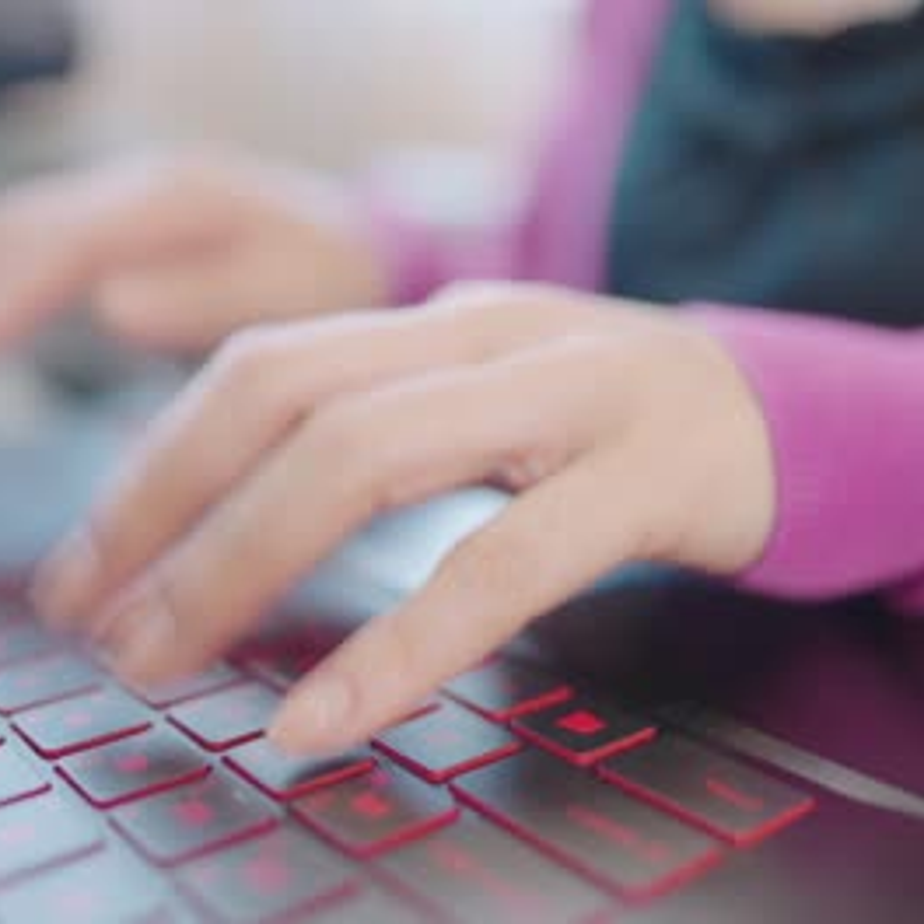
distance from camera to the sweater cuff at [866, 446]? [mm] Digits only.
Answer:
390
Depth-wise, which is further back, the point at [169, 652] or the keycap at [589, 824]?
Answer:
point at [169, 652]
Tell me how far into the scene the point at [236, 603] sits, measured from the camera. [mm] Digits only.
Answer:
371
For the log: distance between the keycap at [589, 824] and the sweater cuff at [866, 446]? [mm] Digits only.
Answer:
124
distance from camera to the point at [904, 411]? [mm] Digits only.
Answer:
397
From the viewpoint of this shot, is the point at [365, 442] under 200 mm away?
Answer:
no
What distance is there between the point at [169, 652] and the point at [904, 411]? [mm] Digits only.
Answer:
168
